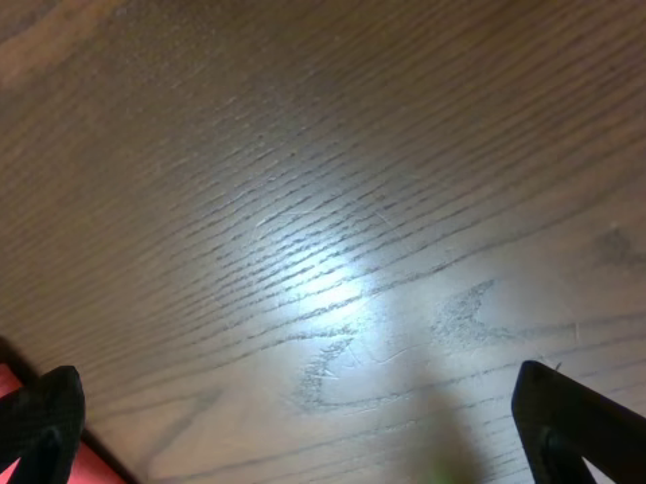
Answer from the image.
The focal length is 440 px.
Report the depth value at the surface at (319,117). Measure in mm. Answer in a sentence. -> The surface at (319,117) has a depth from the camera of 184 mm.
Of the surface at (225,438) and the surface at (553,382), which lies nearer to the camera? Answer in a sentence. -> Looking at the surface at (225,438) and the surface at (553,382), what sits nearer the lens is the surface at (553,382).
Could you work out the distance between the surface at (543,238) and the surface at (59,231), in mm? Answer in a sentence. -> The surface at (59,231) lies at a distance from the surface at (543,238) of about 232 mm.
